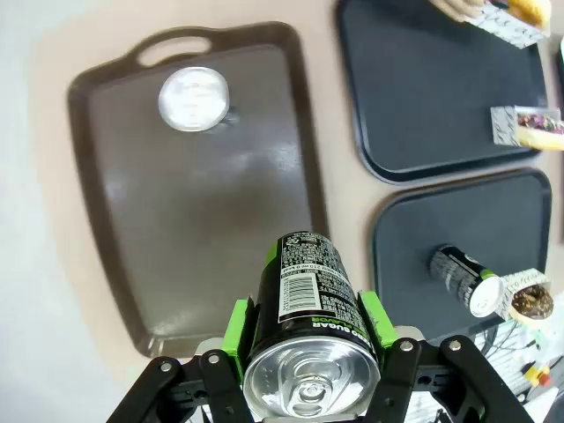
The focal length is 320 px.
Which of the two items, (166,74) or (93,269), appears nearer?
(166,74)

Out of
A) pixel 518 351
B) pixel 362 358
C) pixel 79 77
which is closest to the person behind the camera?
pixel 362 358

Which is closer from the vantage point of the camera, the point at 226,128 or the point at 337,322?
the point at 337,322

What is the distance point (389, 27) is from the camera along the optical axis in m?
0.331

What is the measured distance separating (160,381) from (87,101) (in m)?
0.371

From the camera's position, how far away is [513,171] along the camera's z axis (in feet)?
1.266

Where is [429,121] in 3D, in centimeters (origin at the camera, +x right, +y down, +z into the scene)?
(18.6, -11.9, 36.2)

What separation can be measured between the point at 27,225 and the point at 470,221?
2.109ft

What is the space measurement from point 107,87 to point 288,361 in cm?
37.9

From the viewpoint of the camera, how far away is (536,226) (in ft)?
1.343

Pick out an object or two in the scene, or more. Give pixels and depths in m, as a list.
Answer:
- held can [308, 308]: 0.110 m

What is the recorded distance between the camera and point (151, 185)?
36.3 centimetres

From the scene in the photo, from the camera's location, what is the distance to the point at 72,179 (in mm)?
355

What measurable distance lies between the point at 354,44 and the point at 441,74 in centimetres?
12.1

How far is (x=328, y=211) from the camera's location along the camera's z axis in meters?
0.385

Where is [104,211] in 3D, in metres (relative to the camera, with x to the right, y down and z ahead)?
(-0.226, -0.005, 0.365)

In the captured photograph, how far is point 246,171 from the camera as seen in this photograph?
366 millimetres

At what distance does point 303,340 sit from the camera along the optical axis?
3.72 inches
